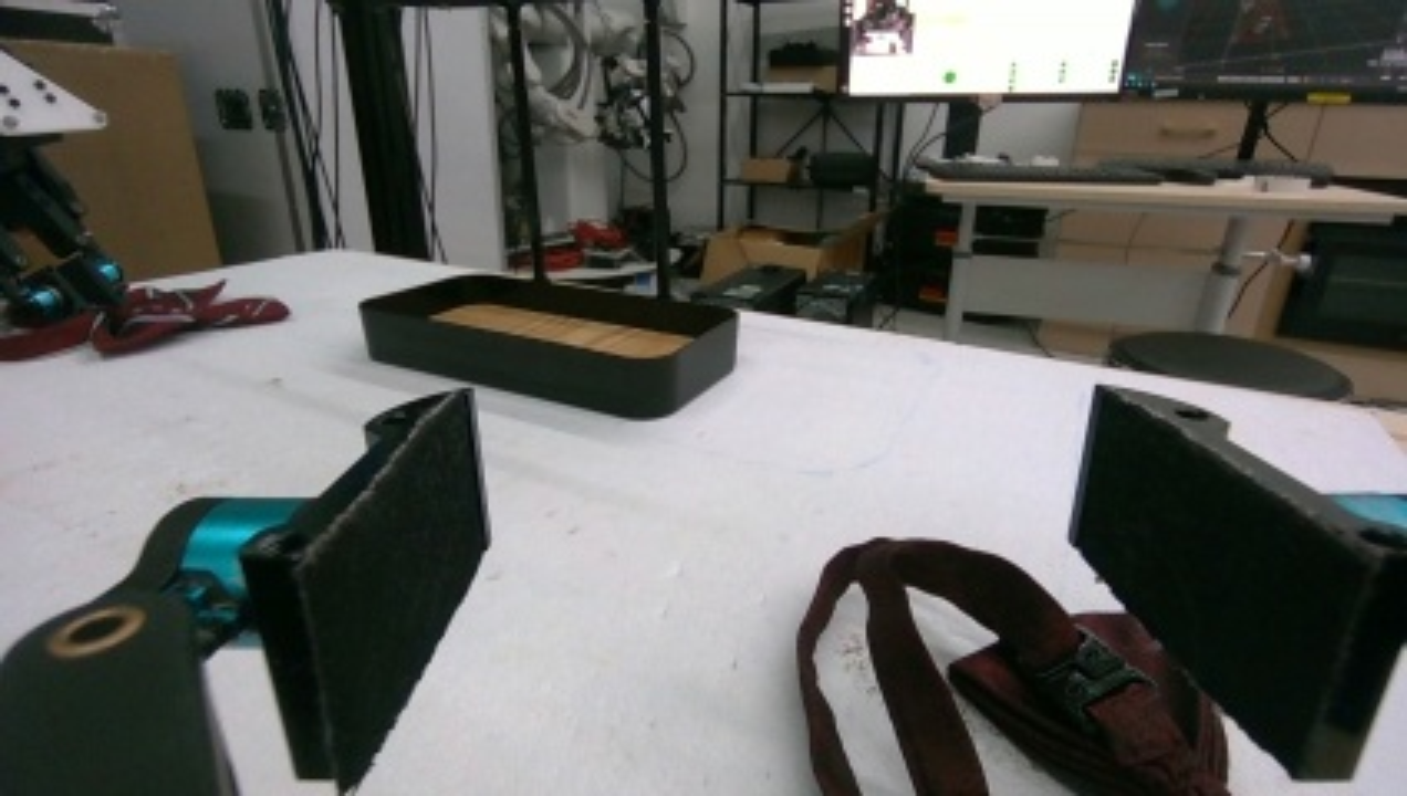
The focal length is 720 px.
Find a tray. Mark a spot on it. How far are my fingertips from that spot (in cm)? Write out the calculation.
Where the fingertips would meet: pixel (760, 439), depth ≈ 11.2 cm
Tray: pixel (549, 376), depth ≈ 34.4 cm
Forward = object depth − fingertip depth = 34.4 − 11.2 = 23.2 cm
Right of the fingertips ≈ -8.2 cm
Down from the fingertips ≈ -1.6 cm
Total distance = √(forward² + right² + down²) = √(23.2² + (-8.2)² + (-1.6)²) = 24.7 cm
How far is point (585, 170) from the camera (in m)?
3.14
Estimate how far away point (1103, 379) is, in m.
0.38
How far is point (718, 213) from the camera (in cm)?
325.1
